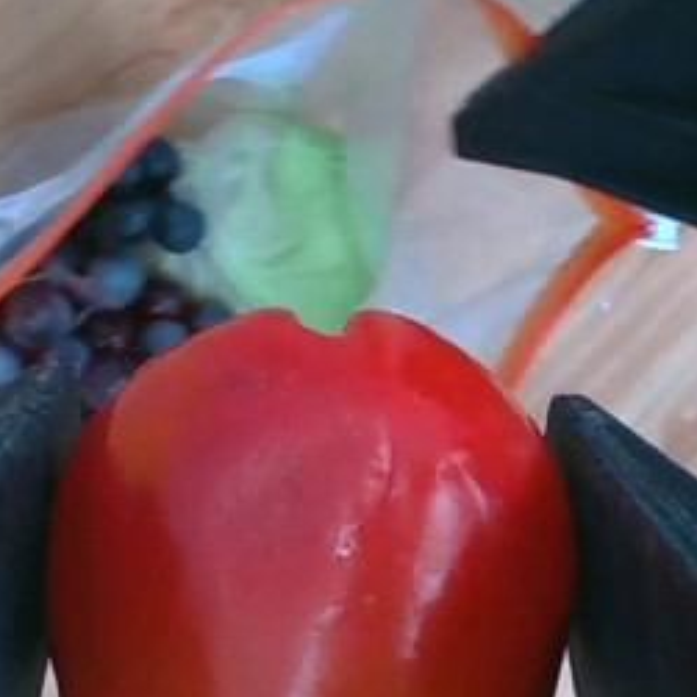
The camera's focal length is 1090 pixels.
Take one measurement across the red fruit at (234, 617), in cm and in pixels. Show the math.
Actual size ≈ 5.5 cm
Endpoints: (51, 617), (567, 617)
Apparent size = 567 - 51 = 516 px
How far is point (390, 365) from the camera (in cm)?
11.6
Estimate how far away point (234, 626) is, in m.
0.10
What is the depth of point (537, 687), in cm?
11.1
